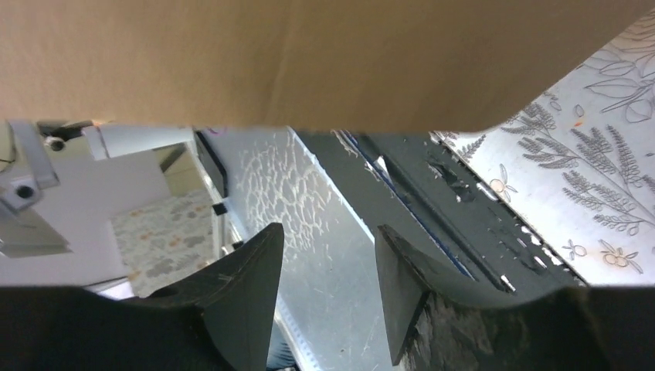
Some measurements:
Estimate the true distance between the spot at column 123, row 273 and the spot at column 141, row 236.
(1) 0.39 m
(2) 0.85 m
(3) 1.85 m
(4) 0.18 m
(1) 0.39 m
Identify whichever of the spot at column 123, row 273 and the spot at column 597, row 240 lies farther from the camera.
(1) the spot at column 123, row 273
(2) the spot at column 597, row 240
(1) the spot at column 123, row 273
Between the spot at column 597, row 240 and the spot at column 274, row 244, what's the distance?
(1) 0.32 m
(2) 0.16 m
(2) 0.16 m
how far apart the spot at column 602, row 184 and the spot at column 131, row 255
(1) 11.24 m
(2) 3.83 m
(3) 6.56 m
(2) 3.83 m
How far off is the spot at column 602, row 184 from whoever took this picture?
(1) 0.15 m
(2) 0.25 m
(1) 0.15 m
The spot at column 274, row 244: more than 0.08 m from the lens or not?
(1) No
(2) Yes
(2) Yes
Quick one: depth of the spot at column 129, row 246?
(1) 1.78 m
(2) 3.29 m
(2) 3.29 m
